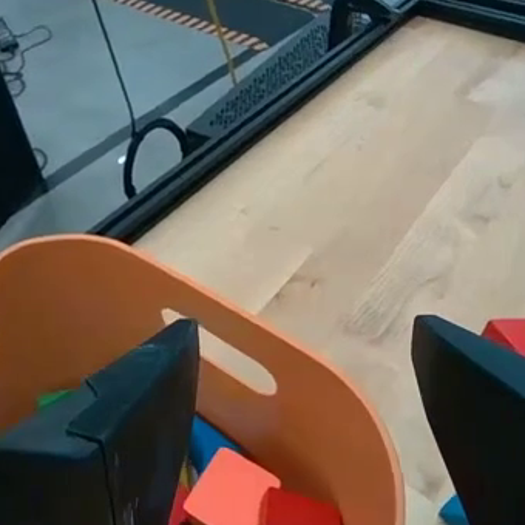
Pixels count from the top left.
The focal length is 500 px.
Right now, the orange bin at [67, 309] is 6.1 inches from the gripper tips.
